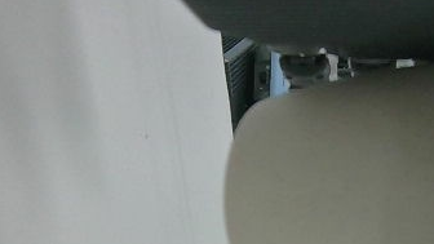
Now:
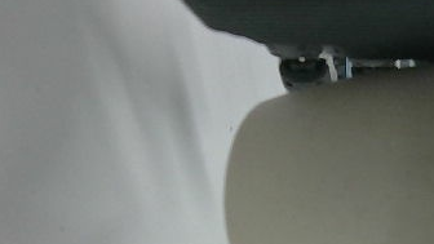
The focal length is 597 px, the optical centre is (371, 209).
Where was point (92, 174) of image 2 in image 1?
[6, 166]
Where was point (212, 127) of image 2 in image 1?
[125, 135]
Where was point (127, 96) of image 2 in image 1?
[43, 101]
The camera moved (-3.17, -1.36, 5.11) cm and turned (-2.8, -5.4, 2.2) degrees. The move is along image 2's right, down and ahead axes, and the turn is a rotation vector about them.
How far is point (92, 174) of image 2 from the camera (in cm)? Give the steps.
In image 1: (6, 166)
Lens distortion: small
With the camera's turn undone = (6, 166) rotated by (2.8, 5.4, -2.2) degrees = (76, 152)
Parallax in y = 152 - 174 = -22 px
Pixels from centre = 152 - 209 = -57 px
Depth = (focal length · move down - pixels from centre · move ahead) / parallax = (597 · (-1.36) - (-57) · 5.11) / (-22) = (-811.92 - (-291.27)) / (-22) = -520.65 / (-22) = 23.7 cm
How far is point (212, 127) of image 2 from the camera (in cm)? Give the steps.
In image 1: (125, 135)
Lens distortion: small
With the camera's turn undone = (125, 135) rotated by (2.8, 5.4, -2.2) degrees = (184, 116)
Parallax in x = 184 - 212 = -28 px
Pixels from centre = 184 - 371 = -187 px
Depth = (focal length · move right - pixels from centre · move ahead) / parallax = (597 · (-3.17) - (-187) · 5.11) / (-28) = (-1892.49 - (-955.57)) / (-28) = -936.92 / (-28) = 33.5 cm
